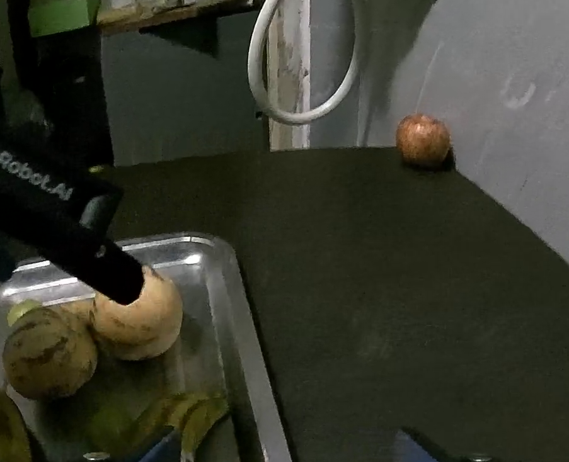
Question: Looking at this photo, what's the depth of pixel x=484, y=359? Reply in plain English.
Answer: The camera is separated from pixel x=484, y=359 by 25.1 cm.

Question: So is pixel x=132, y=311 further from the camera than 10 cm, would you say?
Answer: Yes.

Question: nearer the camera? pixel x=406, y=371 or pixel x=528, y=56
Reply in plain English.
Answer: In this photo, of pixel x=406, y=371 and pixel x=528, y=56, the one closer to the camera is pixel x=406, y=371.

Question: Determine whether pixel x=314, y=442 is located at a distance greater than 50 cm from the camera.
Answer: No.

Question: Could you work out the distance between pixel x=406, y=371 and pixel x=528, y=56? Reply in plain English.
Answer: A string stretched from pixel x=406, y=371 to pixel x=528, y=56 would measure 31.9 cm.

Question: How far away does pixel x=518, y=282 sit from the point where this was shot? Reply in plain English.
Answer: The distance between the lens and pixel x=518, y=282 is 32.3 cm.

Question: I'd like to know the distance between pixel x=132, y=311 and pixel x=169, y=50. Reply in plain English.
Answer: Pixel x=132, y=311 and pixel x=169, y=50 sit about 96.8 cm from each other.

